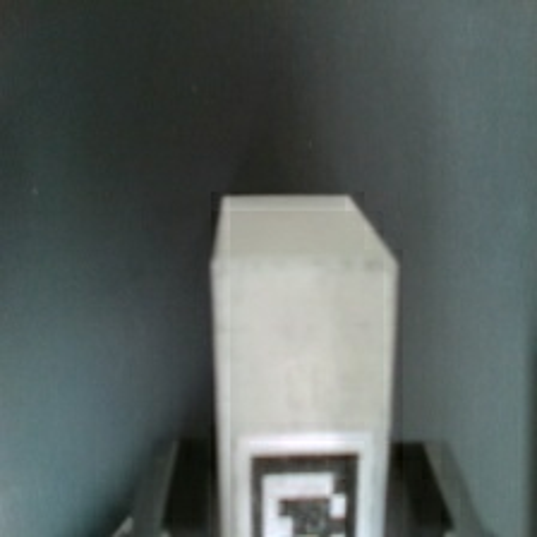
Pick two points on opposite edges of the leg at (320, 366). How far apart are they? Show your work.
Physical span ≈ 3.1 cm
Endpoints: (214, 366), (391, 366)
Span in the image = 391 − 214 = 177 px
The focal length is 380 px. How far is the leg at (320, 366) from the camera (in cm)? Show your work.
Depth = focal length × physical span / span in the image = 380 × 3.1 / 177 = 6.7 cm
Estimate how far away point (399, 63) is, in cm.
8.7
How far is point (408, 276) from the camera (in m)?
0.095
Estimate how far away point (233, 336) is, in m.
0.063
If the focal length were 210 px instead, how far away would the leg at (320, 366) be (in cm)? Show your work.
Depth = focal length × physical span / span in the image = 210 × 3.1 / 177 = 3.7 cm
